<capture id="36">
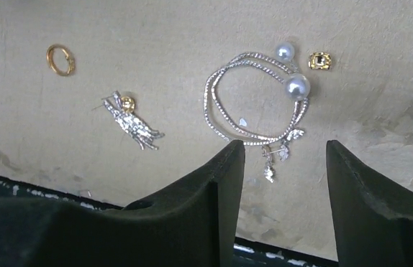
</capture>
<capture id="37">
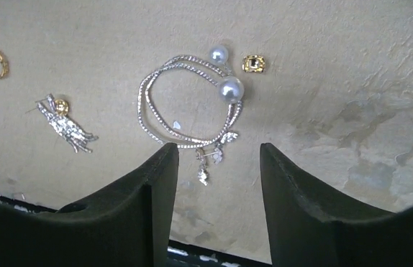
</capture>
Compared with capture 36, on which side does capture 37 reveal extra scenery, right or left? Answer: right
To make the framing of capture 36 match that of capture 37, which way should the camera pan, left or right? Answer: right
